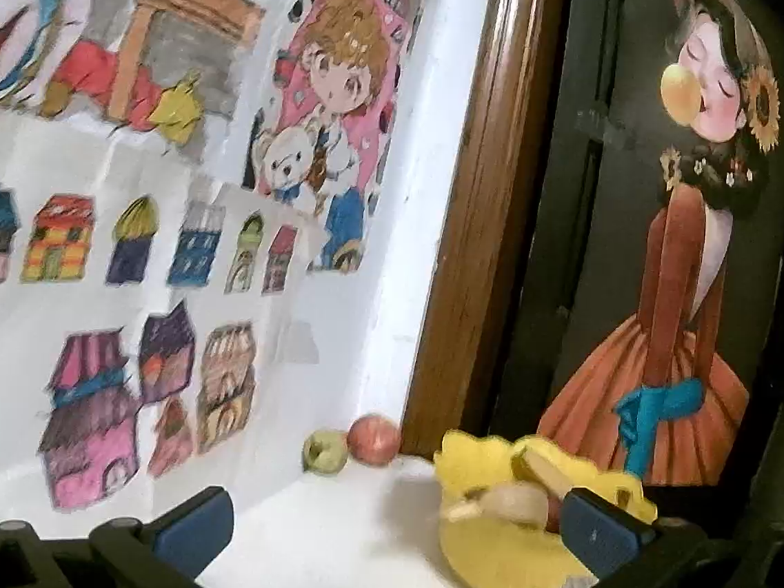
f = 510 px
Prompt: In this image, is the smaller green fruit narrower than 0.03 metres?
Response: nope

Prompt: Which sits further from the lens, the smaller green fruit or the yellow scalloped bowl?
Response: the smaller green fruit

